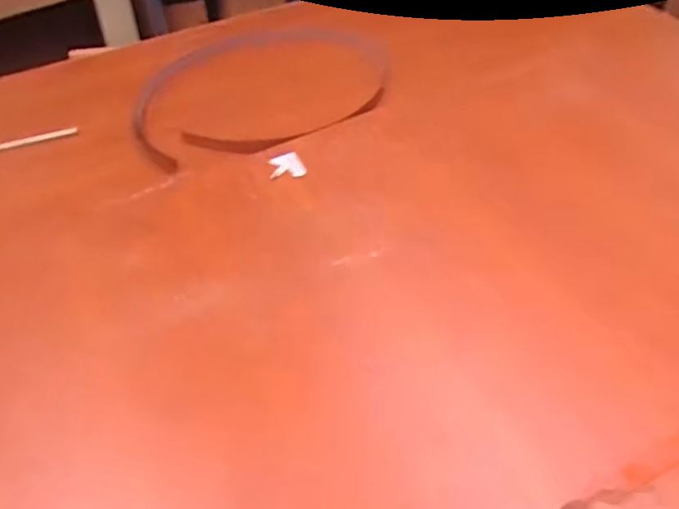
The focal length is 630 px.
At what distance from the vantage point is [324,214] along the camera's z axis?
0.756 metres

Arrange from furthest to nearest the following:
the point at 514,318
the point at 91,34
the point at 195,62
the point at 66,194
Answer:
the point at 91,34, the point at 195,62, the point at 66,194, the point at 514,318

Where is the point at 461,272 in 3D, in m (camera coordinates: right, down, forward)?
(0.136, 0.020, 0.698)

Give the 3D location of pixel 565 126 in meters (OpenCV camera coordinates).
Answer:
(0.291, -0.166, 0.807)

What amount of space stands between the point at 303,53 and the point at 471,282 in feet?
1.898

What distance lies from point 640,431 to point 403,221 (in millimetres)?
331

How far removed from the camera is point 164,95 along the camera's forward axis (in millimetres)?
1013

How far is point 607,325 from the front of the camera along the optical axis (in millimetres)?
636

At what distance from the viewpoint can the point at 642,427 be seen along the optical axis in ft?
1.798

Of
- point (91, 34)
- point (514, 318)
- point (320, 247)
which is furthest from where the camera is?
point (91, 34)

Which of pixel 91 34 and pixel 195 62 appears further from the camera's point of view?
pixel 91 34

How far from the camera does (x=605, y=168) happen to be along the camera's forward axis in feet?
2.515

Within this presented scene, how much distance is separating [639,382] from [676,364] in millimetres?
41

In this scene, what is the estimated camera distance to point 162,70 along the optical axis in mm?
1054

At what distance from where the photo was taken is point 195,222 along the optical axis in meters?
0.749

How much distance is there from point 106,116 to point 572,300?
0.734 m

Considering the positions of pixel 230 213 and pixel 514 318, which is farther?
pixel 230 213

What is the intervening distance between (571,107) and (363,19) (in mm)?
432

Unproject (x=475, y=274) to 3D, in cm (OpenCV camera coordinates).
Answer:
(15.1, 2.2, 69.4)

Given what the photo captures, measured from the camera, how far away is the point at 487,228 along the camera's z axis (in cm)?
72.1

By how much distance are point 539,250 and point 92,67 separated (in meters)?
0.789

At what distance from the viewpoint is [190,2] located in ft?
6.254

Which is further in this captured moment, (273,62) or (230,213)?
(273,62)
